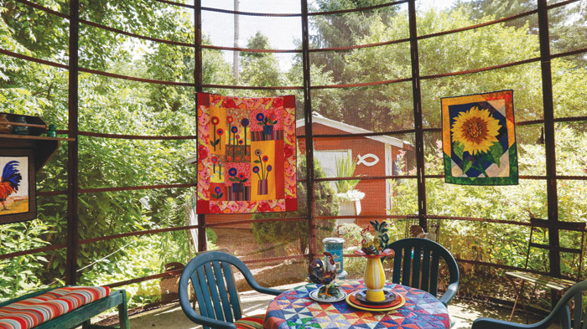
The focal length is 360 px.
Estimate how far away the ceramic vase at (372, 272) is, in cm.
195.3
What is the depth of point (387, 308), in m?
1.887
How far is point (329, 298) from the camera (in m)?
2.003
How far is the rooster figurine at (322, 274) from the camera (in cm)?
211.1
